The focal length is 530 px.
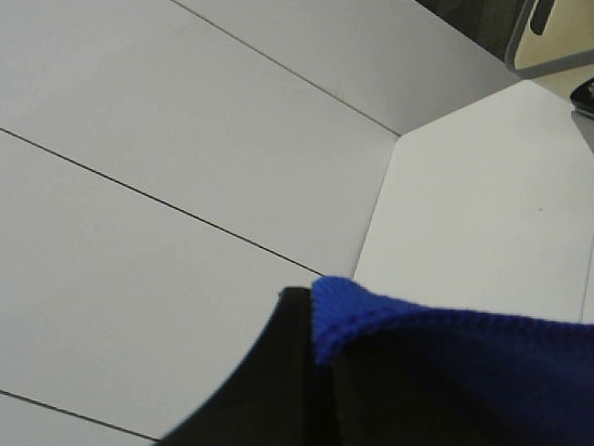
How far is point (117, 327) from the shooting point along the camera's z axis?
1.021 metres

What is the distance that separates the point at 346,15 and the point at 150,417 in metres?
1.001

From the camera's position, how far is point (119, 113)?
1066 millimetres

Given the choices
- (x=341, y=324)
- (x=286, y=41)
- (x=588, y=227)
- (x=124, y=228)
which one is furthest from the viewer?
(x=286, y=41)

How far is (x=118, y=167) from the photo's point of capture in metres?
1.053

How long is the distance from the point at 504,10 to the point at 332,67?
4.979ft

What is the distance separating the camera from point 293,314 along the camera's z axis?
0.102 m

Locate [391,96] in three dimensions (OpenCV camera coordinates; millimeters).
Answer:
(239, -320, 1332)

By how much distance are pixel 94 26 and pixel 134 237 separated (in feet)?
1.418

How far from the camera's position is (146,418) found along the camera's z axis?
3.353ft

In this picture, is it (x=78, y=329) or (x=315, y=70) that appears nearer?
(x=78, y=329)

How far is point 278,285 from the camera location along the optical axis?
3.810 ft

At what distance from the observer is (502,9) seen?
93.93 inches

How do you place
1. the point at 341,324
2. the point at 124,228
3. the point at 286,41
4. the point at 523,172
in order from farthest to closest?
the point at 286,41 > the point at 124,228 > the point at 523,172 > the point at 341,324

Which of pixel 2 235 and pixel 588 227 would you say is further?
pixel 2 235

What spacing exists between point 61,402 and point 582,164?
0.928 metres

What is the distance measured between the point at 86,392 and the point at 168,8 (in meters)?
0.779

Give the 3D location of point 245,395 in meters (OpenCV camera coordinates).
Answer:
(-0.007, 0.024, 0.077)

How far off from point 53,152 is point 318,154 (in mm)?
552

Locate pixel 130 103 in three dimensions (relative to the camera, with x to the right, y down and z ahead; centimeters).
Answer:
(-33.6, -24.2, 107.7)

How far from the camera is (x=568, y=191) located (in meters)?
0.753

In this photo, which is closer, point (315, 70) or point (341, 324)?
point (341, 324)

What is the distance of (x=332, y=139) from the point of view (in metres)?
1.253
